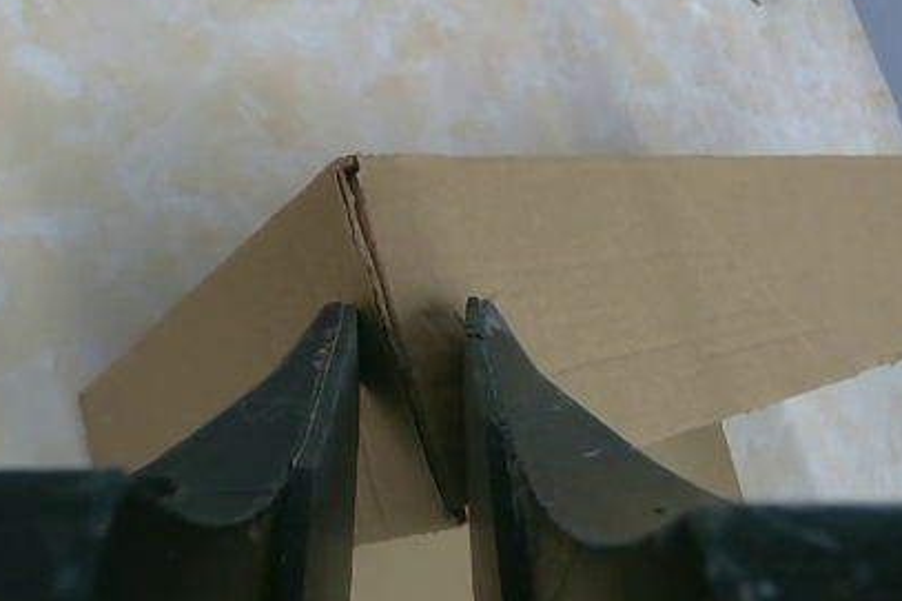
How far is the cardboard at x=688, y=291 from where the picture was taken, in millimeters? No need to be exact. About 192mm
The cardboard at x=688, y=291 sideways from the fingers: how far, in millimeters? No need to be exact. Right: 61mm
